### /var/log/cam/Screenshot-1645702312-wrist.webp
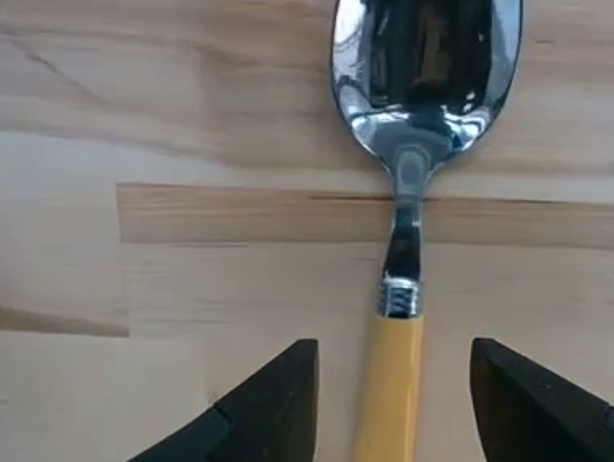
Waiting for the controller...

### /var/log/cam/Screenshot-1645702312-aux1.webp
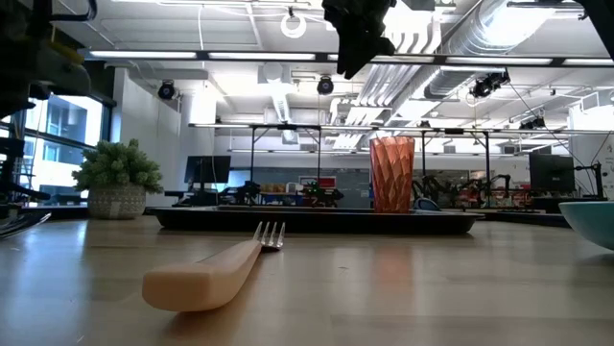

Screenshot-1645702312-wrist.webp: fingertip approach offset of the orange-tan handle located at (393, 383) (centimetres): 2.7
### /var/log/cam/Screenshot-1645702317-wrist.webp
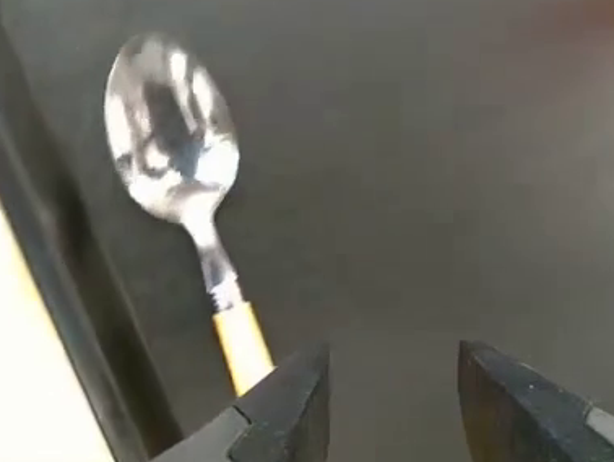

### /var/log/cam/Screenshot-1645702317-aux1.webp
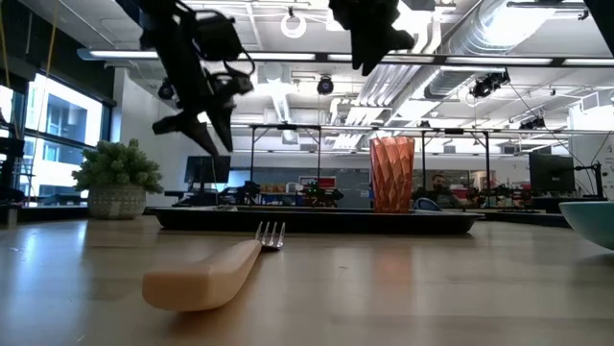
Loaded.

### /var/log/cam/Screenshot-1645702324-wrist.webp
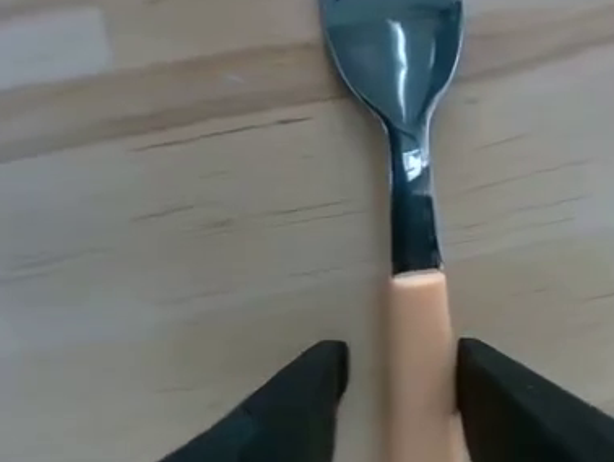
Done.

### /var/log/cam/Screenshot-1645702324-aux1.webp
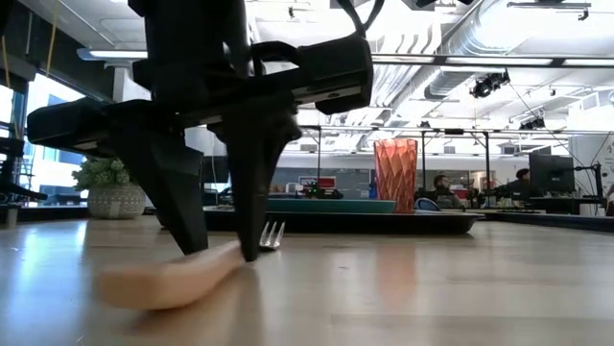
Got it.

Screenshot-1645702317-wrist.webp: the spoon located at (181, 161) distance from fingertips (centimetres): 12.3
